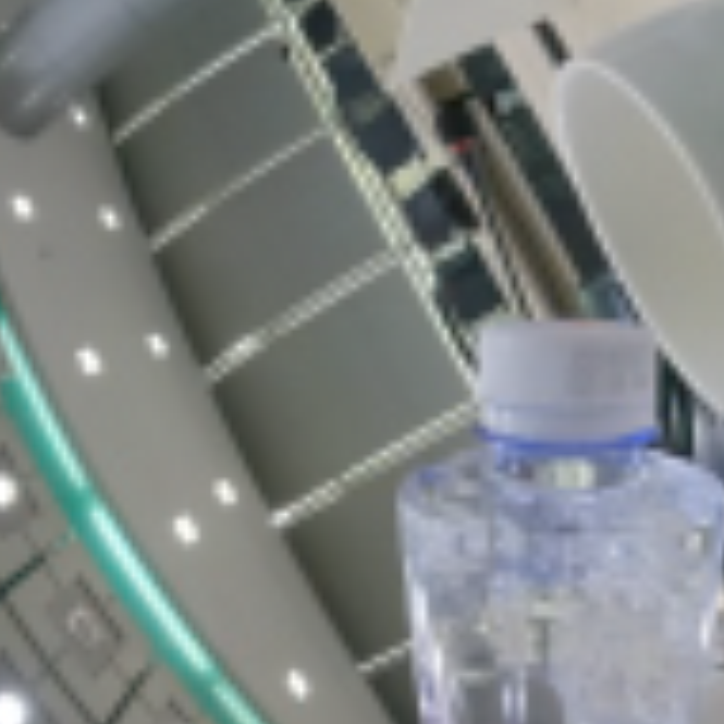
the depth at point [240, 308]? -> 572 cm
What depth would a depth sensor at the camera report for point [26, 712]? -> 212 cm
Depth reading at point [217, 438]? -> 531 cm
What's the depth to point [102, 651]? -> 281 cm
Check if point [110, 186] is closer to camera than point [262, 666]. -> Nope
